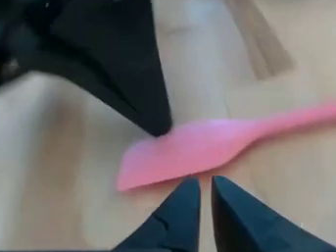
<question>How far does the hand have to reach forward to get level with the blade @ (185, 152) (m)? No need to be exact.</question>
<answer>0.05 m</answer>
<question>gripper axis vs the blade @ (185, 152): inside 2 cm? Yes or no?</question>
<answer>yes</answer>
